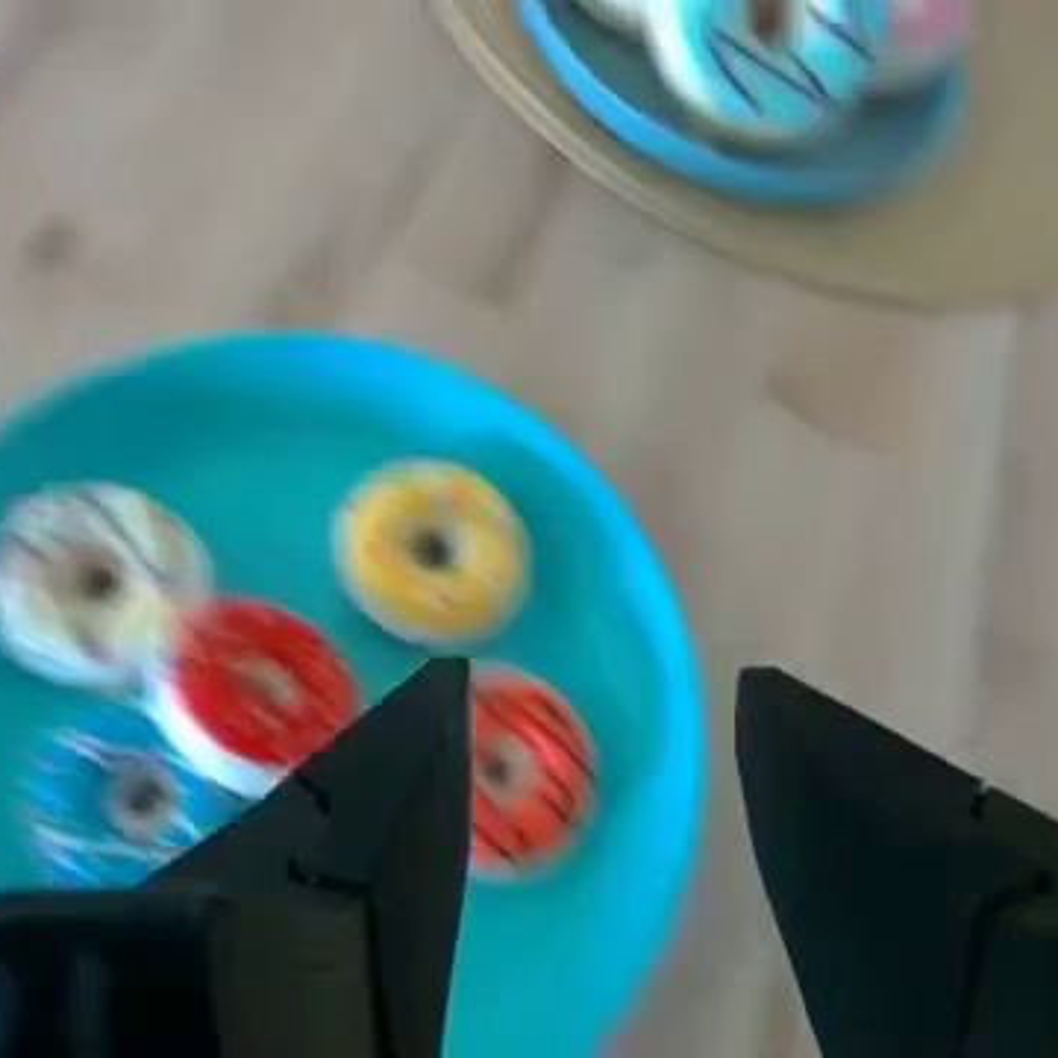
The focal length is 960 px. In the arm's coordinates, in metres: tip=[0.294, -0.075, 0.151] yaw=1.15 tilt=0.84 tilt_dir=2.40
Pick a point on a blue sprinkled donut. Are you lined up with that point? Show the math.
Blue sprinkled donut: at (121, 806)
Going straight down, the gripper lands at: (382, 850)
Offset right in the image ≈ -0.062 m
Offset up in the image ≈ 0.005 m
Image right, in the arm's axes = (cos(yaw), sin(yaw)) = (cos(1.15), sin(1.15)) = (0.408, 0.913)
Image up, in the arm's axes = (-sin(yaw), cos(yaw)) = (-0.913, 0.408)
Move = offset right × image right + offset up × image up = -0.062 × (0.408, 0.913) + 0.005 × (-0.913, 0.408) = (-0.030, -0.055) m
Target = tip + move = (0.294, -0.075) + (-0.030, -0.055) = (0.264, -0.130) m
Length of the move = √((-0.030)² + (-0.055)²) = 0.063 m
Lined up (within 0.02 m)? 0.063 ≥ 0.02, so no
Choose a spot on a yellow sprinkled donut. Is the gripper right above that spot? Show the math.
Yellow sprinkled donut: at (427, 527)
Going straight down, the gripper lands at: (382, 850)
Offset right in the image ≈ 0.002 m
Offset up in the image ≈ 0.078 m
Image right, in the arm's axes = (cos(yaw), sin(yaw)) = (cos(1.15), sin(1.15)) = (0.408, 0.913)
Image up, in the arm's axes = (-sin(yaw), cos(yaw)) = (-0.913, 0.408)
Move = offset right × image right + offset up × image up = 0.002 × (0.408, 0.913) + 0.078 × (-0.913, 0.408) = (-0.070, 0.034) m
Target = tip + move = (0.294, -0.075) + (-0.070, 0.034) = (0.224, -0.041) m
Length of the move = √((-0.070)² + 0.034²) = 0.078 m
Lined up (within 0.02 m)? 0.078 ≥ 0.02, so no
